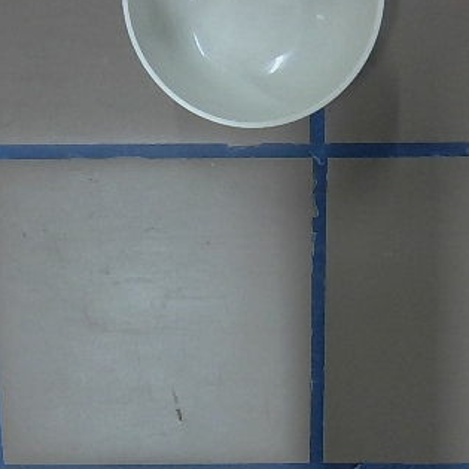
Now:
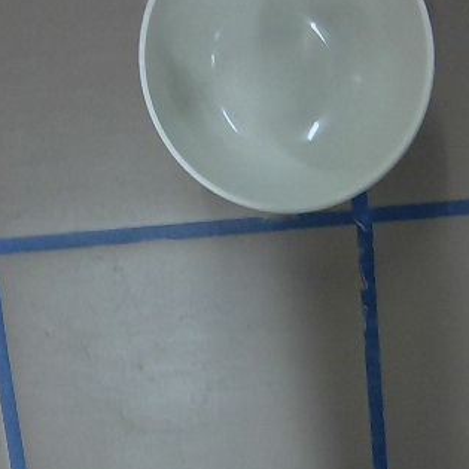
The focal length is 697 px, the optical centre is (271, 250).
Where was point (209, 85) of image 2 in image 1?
[186, 18]
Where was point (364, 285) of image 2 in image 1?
[315, 213]
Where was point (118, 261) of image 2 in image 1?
[94, 173]
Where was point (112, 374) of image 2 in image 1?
[82, 277]
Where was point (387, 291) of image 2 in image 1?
[335, 219]
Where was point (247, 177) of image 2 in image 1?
[215, 103]
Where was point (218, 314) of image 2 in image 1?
[181, 229]
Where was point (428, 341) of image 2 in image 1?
[368, 269]
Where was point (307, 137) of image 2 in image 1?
[271, 73]
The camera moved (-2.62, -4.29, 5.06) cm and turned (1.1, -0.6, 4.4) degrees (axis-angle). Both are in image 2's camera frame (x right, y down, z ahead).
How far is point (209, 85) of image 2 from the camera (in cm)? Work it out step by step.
Match in image 1: (186, 18)
Lens distortion: small
With the camera's turn undone = (186, 18) rotated by (-1.1, 0.6, -4.4) degrees = (177, 40)
Shift in y = 40 - 85 = -45 px
Pixels from centre = 40 - 250 = -210 px
Depth = (focal length * move down - pixels from centre * move ahead) / shift = (697 * (-4.29) - (-210) * 5.06) / (-45) = (-2990.13 - (-1062.6)) / (-45) = -1927.53 / (-45) = 42.8 cm
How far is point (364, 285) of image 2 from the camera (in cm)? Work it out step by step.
Match in image 1: (315, 213)
Lens distortion: small
With the camera's turn undone = (315, 213) rotated by (-1.1, 0.6, -4.4) degrees = (320, 223)
Shift in y = 223 - 285 = -62 px
Pixels from centre = 223 - 250 = -27 px
Depth = (focal length * move down - pixels from centre * move ahead) / shift = (697 * (-4.29) - (-27) * 5.06) / (-62) = (-2990.13 - (-136.62)) / (-62) = -2853.51 / (-62) = 46.0 cm
